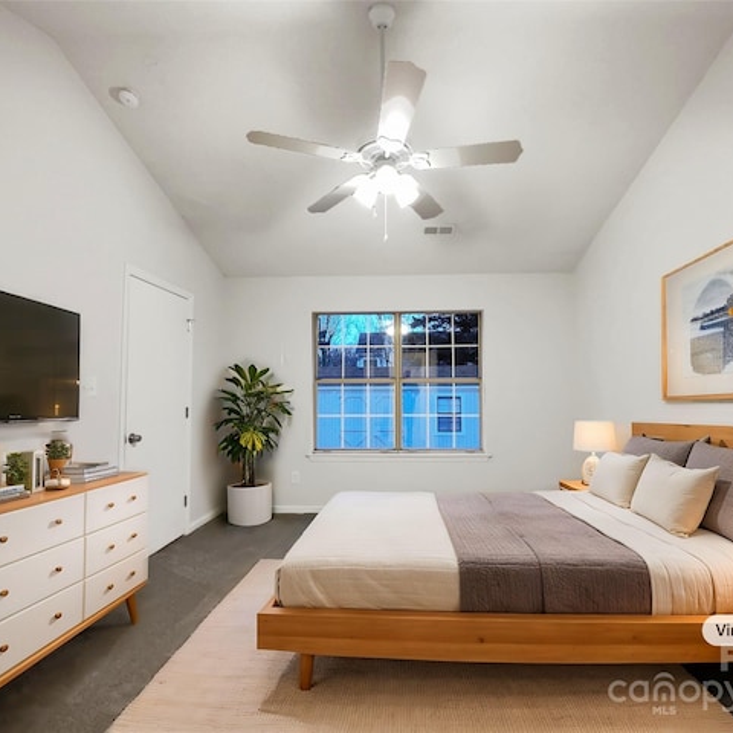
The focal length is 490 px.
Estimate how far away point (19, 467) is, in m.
2.158
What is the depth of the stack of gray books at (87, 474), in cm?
244.4
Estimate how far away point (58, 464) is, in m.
2.432
